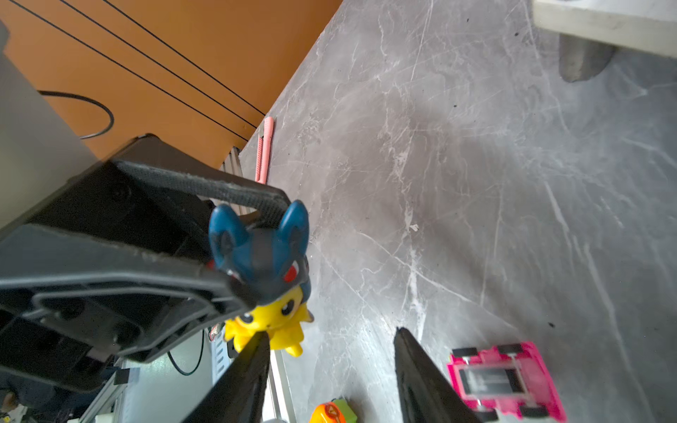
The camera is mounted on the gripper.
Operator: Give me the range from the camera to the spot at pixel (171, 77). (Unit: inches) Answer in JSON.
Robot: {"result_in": 17.5}
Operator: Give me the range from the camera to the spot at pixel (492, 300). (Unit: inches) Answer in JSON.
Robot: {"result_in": 6.2}
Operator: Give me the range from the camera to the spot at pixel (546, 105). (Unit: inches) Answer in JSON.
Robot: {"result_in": 6.7}
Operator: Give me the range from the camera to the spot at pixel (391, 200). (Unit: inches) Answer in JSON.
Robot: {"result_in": 9.2}
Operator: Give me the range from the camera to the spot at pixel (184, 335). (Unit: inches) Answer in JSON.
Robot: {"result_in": 3.5}
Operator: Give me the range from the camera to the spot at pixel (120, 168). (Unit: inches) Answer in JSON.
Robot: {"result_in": 4.2}
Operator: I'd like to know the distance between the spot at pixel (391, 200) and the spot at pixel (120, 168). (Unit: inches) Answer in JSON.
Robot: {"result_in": 7.9}
